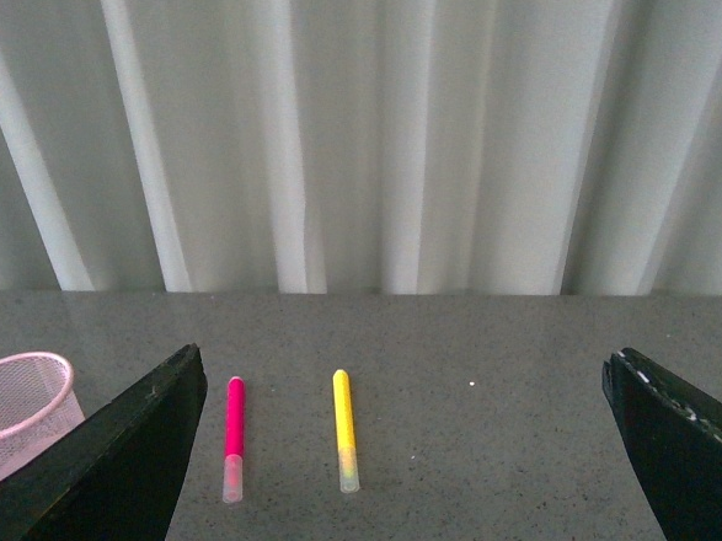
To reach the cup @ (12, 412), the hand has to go left.
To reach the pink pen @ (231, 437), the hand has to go left.
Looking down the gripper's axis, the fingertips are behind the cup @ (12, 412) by 19.7 centimeters.
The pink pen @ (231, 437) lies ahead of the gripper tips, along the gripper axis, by 21.4 centimeters.
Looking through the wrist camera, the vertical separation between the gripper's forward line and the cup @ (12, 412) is 23.9 centimeters down.
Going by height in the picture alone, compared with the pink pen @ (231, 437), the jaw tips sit higher.
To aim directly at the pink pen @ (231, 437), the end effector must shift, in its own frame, down.
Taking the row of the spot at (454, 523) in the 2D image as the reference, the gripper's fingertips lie above it.
